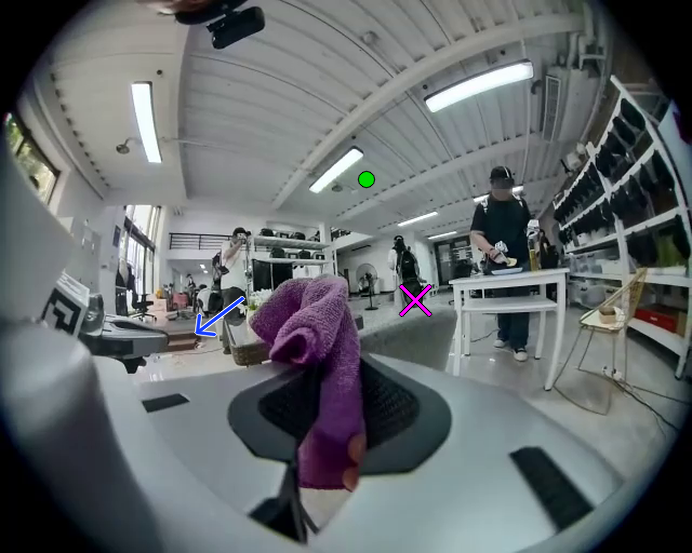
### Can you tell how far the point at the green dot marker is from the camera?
3.13 meters

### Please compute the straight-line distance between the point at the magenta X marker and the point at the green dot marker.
2.58 meters

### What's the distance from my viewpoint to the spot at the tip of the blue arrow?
2.33 meters

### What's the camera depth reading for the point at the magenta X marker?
2.52 meters

